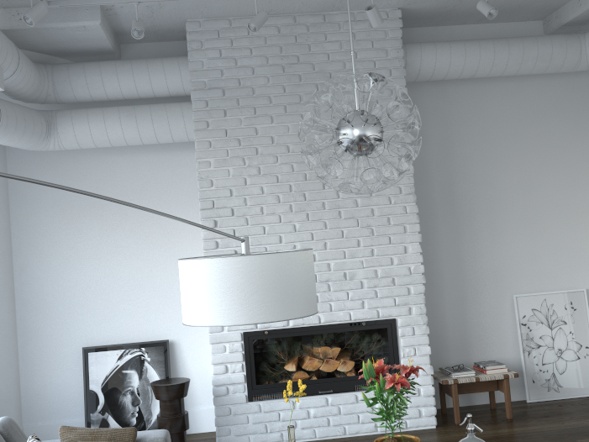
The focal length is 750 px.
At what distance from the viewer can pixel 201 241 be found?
613 centimetres

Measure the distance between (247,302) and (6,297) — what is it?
4.28 metres

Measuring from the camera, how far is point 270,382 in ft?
18.3

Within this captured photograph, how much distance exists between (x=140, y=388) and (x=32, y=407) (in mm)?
883

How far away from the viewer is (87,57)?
592 centimetres

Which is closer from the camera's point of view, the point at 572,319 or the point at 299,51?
the point at 299,51

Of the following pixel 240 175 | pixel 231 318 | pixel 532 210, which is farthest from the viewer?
pixel 532 210

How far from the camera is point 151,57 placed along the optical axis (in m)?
6.13

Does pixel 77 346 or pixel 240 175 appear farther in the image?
pixel 77 346

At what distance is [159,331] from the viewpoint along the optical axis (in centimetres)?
607

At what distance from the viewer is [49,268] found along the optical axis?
19.7ft

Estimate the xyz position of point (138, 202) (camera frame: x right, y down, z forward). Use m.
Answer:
(-1.28, -0.16, 6.09)

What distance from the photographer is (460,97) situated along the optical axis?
639 centimetres

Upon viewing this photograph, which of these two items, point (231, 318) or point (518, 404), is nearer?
point (231, 318)

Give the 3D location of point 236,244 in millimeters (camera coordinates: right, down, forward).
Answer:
(-433, 172, 5562)

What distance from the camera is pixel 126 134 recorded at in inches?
222

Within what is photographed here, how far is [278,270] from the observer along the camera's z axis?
2194mm

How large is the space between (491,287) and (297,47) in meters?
2.60

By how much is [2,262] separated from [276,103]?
98.3 inches

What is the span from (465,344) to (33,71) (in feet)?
13.3

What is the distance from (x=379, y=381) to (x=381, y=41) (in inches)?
126

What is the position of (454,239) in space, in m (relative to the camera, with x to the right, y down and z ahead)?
(1.36, 0.16, 6.34)

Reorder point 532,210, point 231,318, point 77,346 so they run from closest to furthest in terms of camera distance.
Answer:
point 231,318 < point 77,346 < point 532,210
